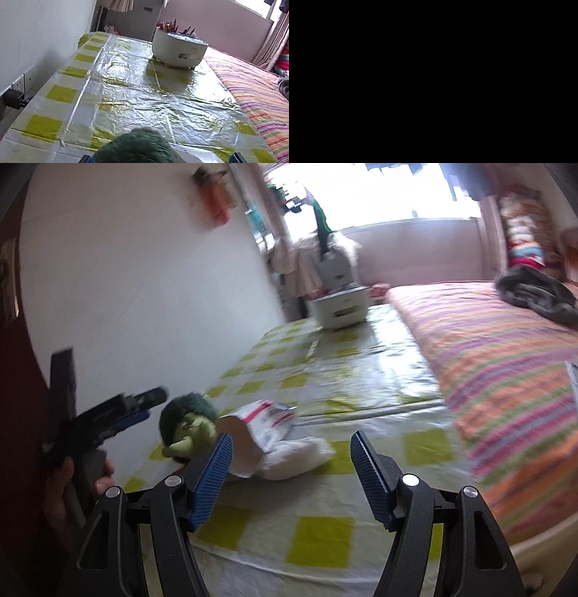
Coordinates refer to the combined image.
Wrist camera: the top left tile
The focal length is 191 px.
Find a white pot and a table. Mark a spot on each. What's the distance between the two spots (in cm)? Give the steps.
White pot: at (179, 50), depth: about 65.6 cm
Table: at (131, 91), depth: about 45.3 cm
Offset in the image plane: about 21.1 cm
Depth offset = 65.6 - 45.3 = 20.3 cm
Distance = sqrt(offset in the image plane^2 + depth offset^2) = sqrt(21.1^2 + 20.3^2) = 29.3 cm
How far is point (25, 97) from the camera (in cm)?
59.9
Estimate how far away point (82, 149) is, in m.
0.257
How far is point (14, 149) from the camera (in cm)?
20.3
